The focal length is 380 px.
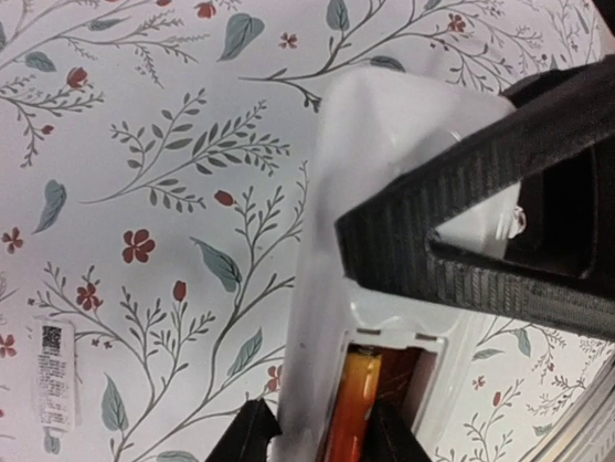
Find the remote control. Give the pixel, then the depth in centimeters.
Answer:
(409, 129), 7.1 centimeters

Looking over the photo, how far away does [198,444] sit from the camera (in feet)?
0.56

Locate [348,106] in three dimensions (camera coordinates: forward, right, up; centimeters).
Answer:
(7.3, 0.8, 2.5)

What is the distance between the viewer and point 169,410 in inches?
6.60

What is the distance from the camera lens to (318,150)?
0.08m

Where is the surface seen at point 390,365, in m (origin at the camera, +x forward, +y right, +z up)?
(0.090, 0.021, -0.034)

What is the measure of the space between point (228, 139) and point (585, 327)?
16.5 cm

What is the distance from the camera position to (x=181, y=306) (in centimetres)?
17.2

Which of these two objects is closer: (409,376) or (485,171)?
(485,171)

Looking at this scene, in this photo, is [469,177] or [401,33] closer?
[469,177]

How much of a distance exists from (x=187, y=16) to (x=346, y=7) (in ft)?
0.31

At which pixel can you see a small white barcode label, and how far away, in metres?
(53, 370), 0.150 metres

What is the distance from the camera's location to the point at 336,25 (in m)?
0.20

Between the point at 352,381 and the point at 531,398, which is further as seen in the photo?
the point at 531,398

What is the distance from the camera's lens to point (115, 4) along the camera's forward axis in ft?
0.53

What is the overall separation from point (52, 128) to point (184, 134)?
7.1 centimetres

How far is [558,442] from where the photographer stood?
9.57 inches

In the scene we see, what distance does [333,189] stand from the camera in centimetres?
7.6

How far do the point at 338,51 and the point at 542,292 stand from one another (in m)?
0.18

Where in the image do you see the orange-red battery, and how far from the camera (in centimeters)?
[353, 417], 8.4 centimeters
